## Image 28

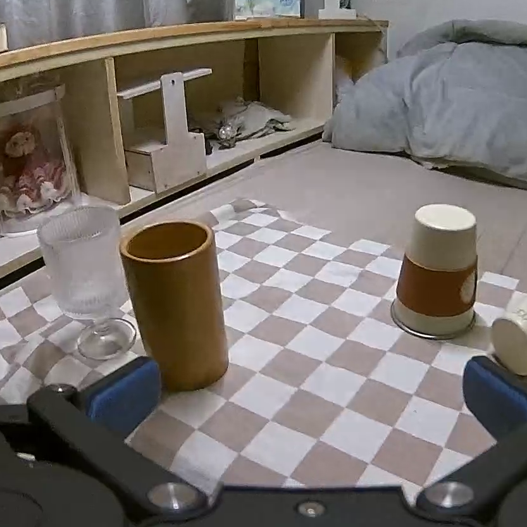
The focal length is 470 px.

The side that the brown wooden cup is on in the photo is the left.
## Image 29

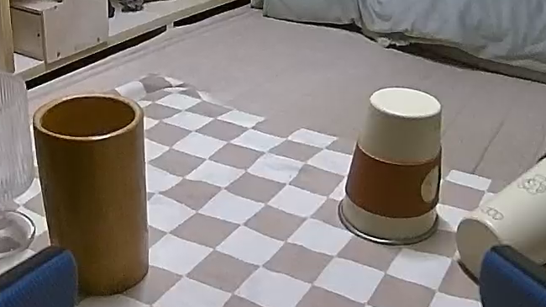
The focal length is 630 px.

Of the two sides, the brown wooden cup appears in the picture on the left.
